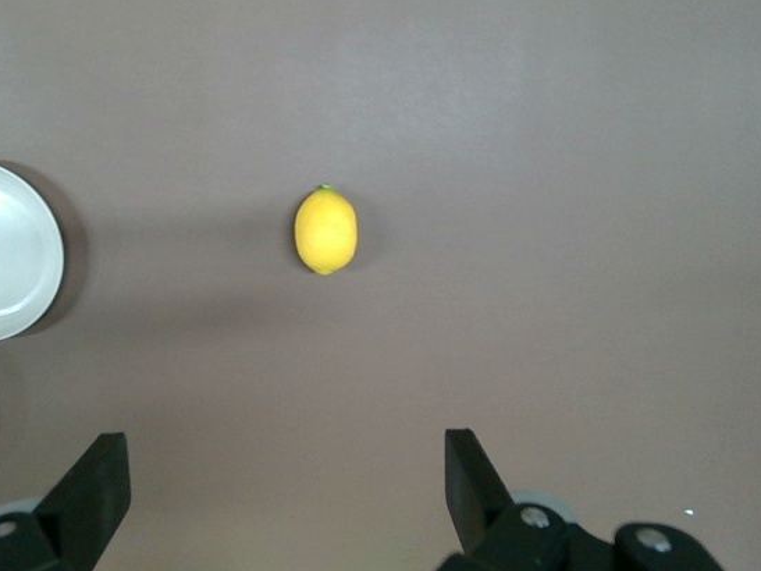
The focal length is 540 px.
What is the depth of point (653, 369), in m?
0.622
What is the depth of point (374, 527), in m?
0.649
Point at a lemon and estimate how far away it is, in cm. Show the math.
Location: (327, 217)
Opposite edges: (326, 184), (326, 275)
Size in pixels = 275 - 184 = 91 px
Real size ≈ 9.2 cm
Depth = focal length × real size / size in pixels = 540 × 9.2 / 91 = 54.6 cm
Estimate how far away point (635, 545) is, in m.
0.094
